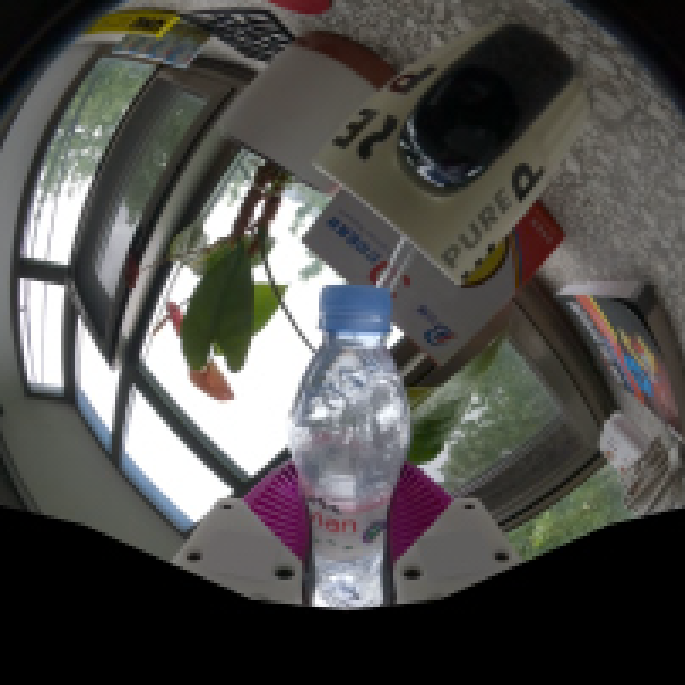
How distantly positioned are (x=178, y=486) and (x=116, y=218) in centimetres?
129.4

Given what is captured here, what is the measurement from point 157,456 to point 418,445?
56.14 inches

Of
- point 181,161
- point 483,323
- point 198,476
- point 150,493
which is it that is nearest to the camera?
point 483,323

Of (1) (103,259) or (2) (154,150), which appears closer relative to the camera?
(2) (154,150)

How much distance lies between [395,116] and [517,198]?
2.08 inches

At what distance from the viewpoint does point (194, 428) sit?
3.304 feet

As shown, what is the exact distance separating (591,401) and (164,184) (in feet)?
3.897

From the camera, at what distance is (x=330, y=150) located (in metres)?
0.094

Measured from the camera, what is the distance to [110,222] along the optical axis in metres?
0.797

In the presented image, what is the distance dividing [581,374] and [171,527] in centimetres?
222.9

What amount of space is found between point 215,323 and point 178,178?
563 millimetres

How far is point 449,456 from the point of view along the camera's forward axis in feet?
2.376

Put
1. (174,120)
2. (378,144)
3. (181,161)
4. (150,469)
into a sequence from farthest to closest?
1. (150,469)
2. (174,120)
3. (181,161)
4. (378,144)

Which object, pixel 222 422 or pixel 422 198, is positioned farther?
pixel 222 422

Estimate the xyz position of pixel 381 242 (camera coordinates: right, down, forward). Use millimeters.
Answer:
(39, -101, 288)

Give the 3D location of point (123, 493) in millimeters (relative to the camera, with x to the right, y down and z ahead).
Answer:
(-1458, 1002, 1340)

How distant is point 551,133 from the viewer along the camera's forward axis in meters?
0.069

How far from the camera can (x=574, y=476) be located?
0.540 metres

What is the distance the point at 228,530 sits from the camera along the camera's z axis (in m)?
0.079

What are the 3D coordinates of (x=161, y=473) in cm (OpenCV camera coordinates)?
(-97.4, 69.9, 125.1)

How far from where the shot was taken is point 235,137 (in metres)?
0.212

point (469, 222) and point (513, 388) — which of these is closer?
point (469, 222)

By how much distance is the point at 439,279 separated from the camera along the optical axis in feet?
0.939
